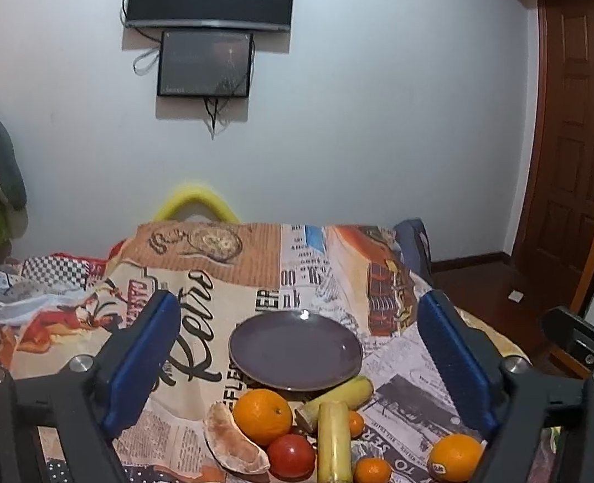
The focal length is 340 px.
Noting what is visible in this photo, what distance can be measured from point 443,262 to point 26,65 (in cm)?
257.4

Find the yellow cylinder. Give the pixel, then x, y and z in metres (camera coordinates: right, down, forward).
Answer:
[334,449], at (0.036, 0.209, 0.294)

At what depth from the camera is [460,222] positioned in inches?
77.79

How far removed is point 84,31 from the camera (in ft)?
3.50

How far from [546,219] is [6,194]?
9.939ft

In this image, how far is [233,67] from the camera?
4.092ft

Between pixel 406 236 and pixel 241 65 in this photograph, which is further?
pixel 406 236

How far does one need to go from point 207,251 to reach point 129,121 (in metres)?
0.94

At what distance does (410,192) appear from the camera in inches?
70.26

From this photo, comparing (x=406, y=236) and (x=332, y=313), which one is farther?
(x=406, y=236)

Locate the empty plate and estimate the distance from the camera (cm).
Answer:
(295,349), 49.6 cm

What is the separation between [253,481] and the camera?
0.926ft

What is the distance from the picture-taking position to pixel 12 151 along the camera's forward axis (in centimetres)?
109.2

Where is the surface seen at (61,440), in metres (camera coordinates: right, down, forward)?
(-0.050, 0.045, 0.051)

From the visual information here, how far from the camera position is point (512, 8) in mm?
1518

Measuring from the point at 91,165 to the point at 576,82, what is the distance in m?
2.71

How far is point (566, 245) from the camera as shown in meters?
1.65

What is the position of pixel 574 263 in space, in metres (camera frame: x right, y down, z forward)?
(1.703, 0.196, 1.584)

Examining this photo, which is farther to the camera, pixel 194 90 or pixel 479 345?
pixel 194 90
